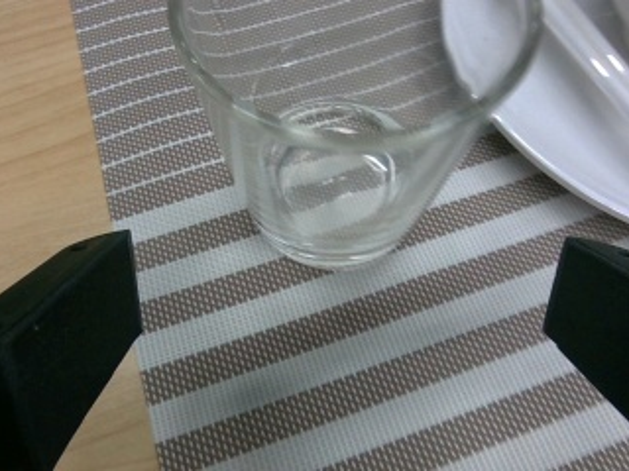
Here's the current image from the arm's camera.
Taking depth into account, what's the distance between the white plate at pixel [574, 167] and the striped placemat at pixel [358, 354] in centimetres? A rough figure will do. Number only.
10
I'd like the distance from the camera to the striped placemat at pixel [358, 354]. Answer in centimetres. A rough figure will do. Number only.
14
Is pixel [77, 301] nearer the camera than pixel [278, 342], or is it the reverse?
pixel [77, 301]
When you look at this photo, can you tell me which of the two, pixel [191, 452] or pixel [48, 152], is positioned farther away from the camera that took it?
pixel [48, 152]
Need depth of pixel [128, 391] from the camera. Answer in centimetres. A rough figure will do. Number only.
14
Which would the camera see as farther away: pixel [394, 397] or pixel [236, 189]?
pixel [236, 189]
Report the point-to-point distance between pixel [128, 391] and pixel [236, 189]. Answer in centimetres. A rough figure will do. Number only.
8
